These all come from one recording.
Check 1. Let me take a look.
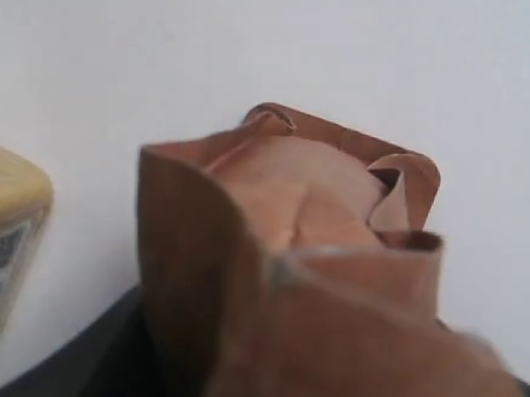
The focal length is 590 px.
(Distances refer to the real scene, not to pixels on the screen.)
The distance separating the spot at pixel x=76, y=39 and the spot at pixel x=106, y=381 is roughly 5.9 in.
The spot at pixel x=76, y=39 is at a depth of 7.9 in.
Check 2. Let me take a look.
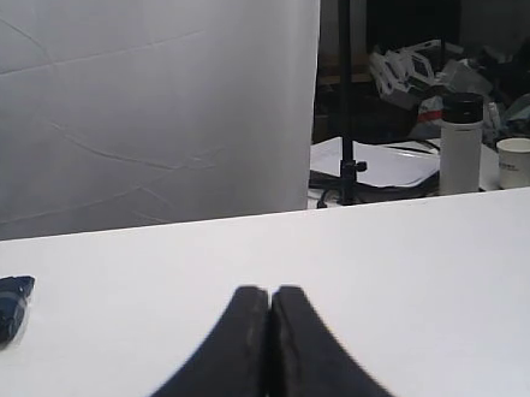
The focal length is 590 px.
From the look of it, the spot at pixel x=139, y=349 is 19.6 in from the camera.
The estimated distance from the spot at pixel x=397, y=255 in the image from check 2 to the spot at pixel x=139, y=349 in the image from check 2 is 11.0 in.
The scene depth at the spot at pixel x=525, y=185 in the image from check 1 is 7.8 in.
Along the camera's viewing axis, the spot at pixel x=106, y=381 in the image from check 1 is 3.2 in out.
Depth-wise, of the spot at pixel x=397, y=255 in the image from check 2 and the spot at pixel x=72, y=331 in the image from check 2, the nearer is the spot at pixel x=72, y=331 in the image from check 2.
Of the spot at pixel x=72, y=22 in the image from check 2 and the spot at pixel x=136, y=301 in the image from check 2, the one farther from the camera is the spot at pixel x=72, y=22 in the image from check 2.
